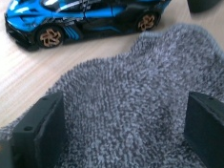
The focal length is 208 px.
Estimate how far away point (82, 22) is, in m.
0.170
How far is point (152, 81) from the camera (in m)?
0.123
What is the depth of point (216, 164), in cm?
7.2
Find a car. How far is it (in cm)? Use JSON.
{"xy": [84, 8], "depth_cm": 17.2}
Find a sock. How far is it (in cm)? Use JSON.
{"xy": [127, 108], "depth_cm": 10.8}
